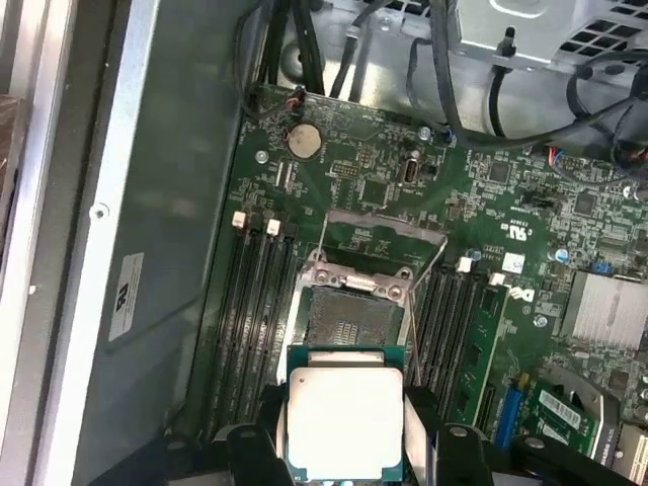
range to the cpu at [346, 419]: 0.14 m
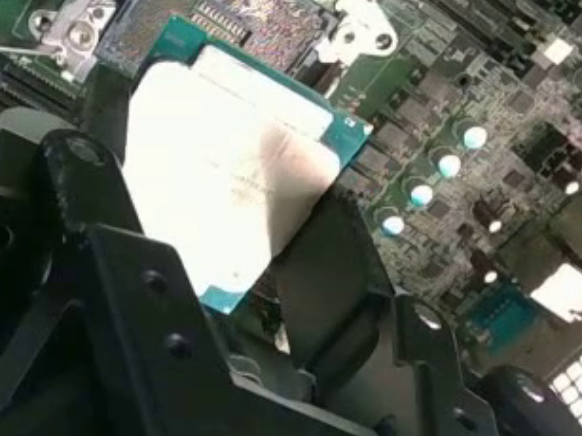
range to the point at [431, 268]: 0.30 m
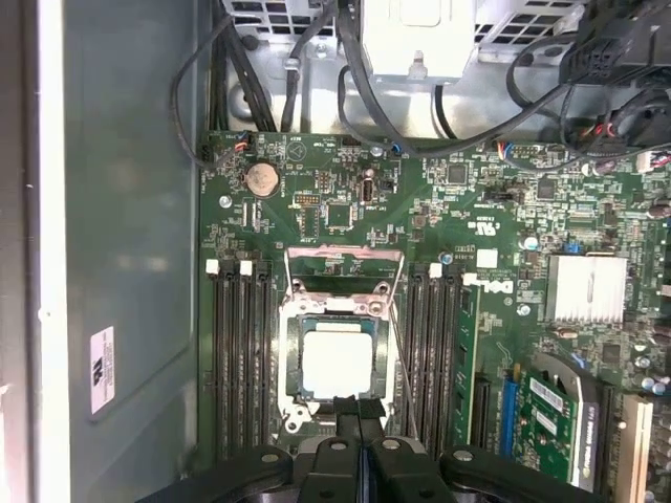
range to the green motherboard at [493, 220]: 0.27 m
